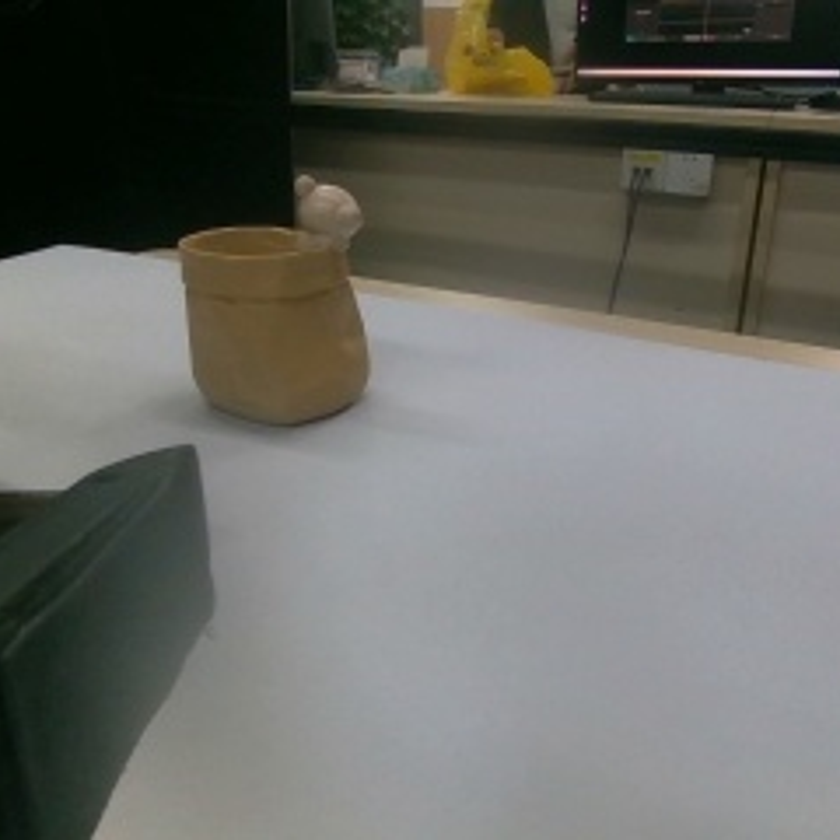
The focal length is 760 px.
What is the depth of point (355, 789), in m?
0.177
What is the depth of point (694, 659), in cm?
21.7
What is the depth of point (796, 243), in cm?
143.9
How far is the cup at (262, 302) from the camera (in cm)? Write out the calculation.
Actual span: about 7.5 cm
Opposite edges: (185, 306), (353, 298)
Span in pixels = sqrt((353 - 185)^2 + (306 - 298)^2) = 168 px
Distance from the camera = focal length * actual span / span in pixels = 760 * 7.5 / 168 = 33.9 cm
